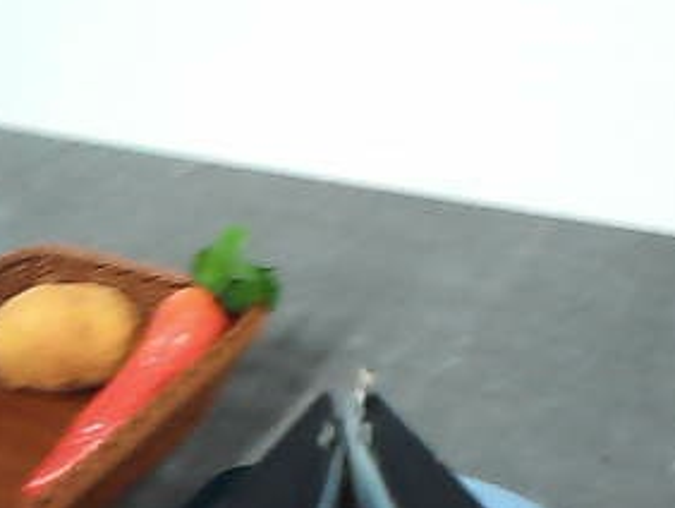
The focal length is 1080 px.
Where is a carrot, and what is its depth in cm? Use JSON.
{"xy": [187, 322], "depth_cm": 57.9}
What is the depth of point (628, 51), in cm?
75.9
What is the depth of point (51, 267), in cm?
66.5
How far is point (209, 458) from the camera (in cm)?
58.7
